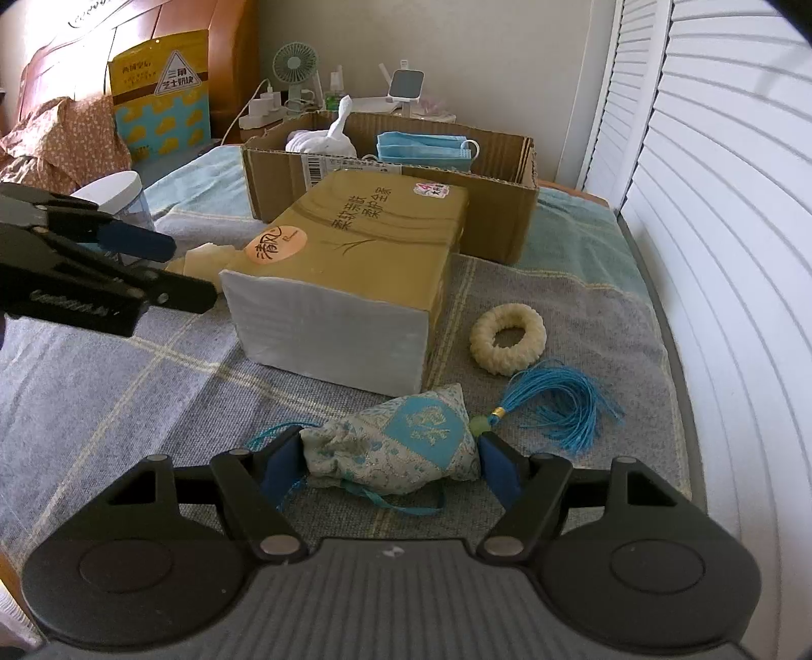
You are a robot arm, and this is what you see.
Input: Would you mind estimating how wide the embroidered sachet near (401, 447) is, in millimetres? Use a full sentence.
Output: The embroidered sachet near (401, 447) measures 34 millimetres across.
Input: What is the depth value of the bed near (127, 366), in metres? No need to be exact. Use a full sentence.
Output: From the lens, the bed near (127, 366) is about 0.19 metres away.
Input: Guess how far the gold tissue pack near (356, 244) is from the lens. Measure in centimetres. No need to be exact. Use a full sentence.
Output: The gold tissue pack near (356, 244) sits 16 centimetres from the camera.
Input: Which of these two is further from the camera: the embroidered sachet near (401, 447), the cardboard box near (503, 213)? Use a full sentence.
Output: Between the embroidered sachet near (401, 447) and the cardboard box near (503, 213), the greater distance from the camera belongs to the cardboard box.
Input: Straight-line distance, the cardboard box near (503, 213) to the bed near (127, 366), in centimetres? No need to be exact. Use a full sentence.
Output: Between the cardboard box near (503, 213) and the bed near (127, 366), the distance is 26 centimetres.
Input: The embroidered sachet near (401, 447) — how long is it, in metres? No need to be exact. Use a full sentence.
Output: A ruler laid along the embroidered sachet near (401, 447) would read about 0.06 metres.
